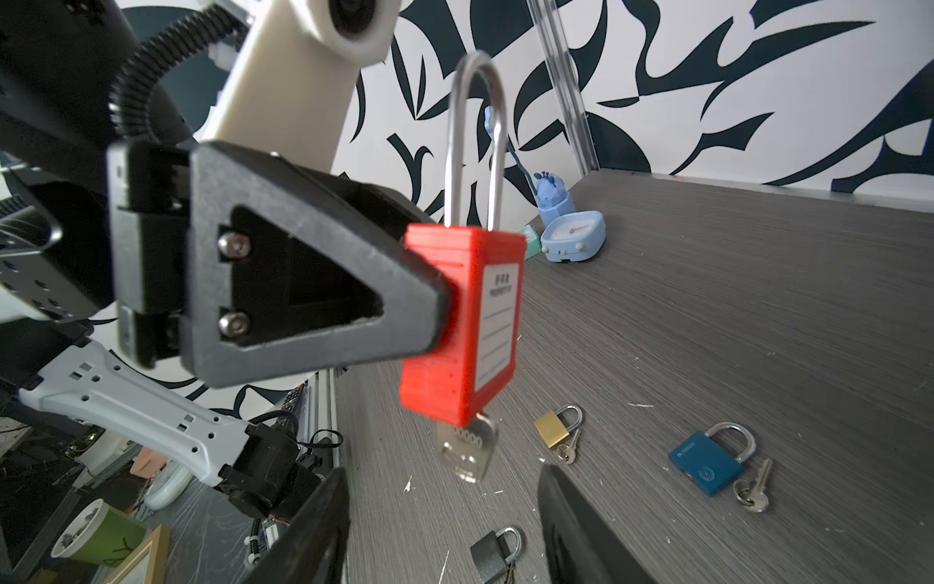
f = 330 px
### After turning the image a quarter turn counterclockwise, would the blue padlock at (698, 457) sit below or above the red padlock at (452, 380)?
Above

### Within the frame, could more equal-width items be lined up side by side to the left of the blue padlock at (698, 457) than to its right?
Yes

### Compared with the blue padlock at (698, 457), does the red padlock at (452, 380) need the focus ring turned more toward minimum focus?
Yes

